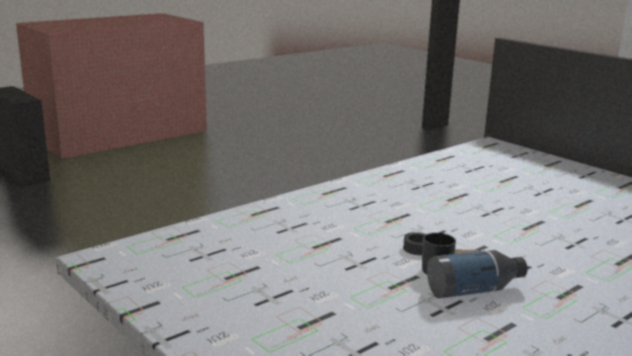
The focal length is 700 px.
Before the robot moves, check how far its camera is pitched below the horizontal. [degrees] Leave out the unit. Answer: 20
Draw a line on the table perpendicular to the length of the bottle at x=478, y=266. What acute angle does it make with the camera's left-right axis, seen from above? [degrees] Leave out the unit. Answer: 73
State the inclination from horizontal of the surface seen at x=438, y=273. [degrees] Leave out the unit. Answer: 89
